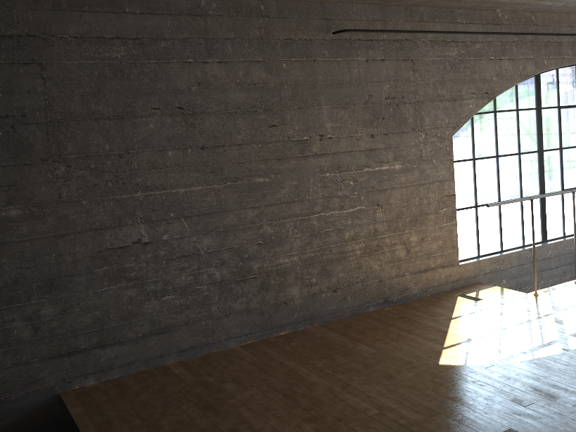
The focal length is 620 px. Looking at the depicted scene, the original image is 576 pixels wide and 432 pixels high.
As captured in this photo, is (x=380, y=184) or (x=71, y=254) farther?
(x=380, y=184)

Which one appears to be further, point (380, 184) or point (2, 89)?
point (380, 184)

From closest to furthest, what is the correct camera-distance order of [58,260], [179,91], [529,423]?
[529,423], [58,260], [179,91]

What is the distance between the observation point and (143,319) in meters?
4.23

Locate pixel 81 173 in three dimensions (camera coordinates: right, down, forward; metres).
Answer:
(-1.31, -0.27, 3.93)

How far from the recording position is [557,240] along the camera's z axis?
21.0 ft

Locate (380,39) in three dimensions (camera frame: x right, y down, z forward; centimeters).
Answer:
(77, -145, 503)

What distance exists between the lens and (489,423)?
128 inches

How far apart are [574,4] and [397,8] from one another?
73.4 inches

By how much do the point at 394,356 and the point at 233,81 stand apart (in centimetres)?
220

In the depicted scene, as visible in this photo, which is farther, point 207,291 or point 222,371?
point 207,291

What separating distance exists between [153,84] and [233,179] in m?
0.88

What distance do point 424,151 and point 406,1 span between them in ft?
4.20

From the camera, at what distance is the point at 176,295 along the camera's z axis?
4336 millimetres

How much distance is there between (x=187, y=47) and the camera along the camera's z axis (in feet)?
13.8

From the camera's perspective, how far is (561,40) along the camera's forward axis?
6.17 m

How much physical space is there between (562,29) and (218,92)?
3879 mm

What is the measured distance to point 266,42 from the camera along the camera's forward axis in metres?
4.51

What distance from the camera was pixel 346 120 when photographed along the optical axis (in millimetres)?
4923

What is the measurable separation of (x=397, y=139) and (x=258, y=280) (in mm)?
1697

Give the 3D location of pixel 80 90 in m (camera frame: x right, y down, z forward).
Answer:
(-1.31, -0.80, 3.87)

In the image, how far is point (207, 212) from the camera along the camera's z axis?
14.4ft

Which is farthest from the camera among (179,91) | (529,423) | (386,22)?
(386,22)
